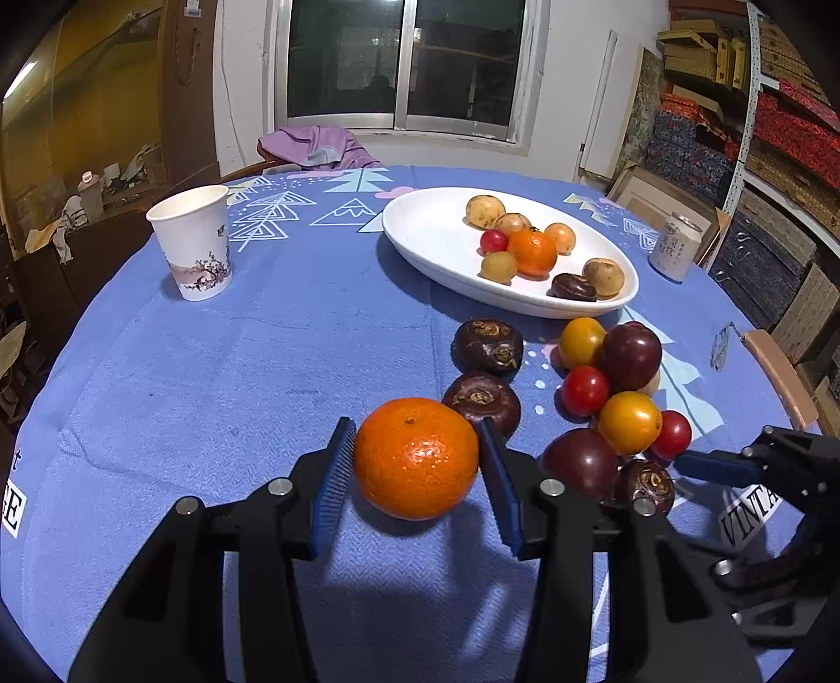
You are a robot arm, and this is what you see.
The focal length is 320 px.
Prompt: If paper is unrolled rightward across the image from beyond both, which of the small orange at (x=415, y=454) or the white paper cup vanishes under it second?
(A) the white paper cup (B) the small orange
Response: (B) the small orange

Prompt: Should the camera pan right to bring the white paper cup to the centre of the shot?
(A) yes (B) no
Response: (B) no

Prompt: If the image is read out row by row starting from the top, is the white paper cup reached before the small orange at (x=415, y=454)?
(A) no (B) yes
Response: (B) yes

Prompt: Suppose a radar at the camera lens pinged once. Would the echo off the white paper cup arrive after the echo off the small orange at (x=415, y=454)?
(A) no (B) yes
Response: (B) yes

